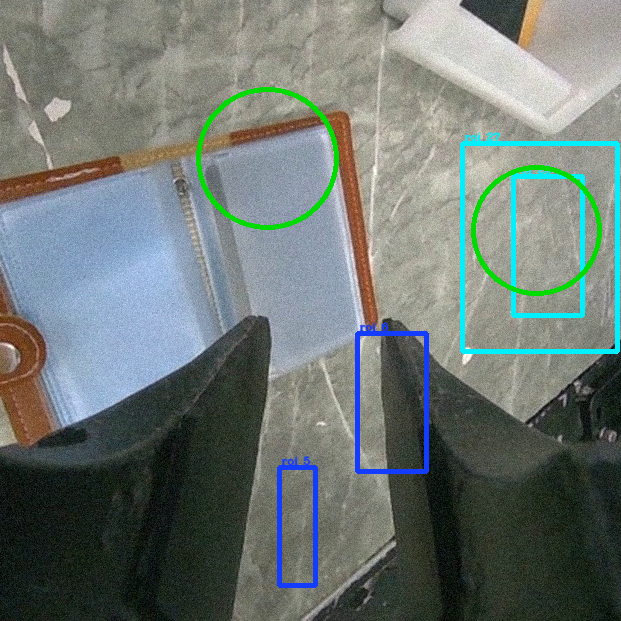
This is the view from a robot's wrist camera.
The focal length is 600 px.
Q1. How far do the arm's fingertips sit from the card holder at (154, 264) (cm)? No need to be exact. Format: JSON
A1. {"estimate_cm": 10}

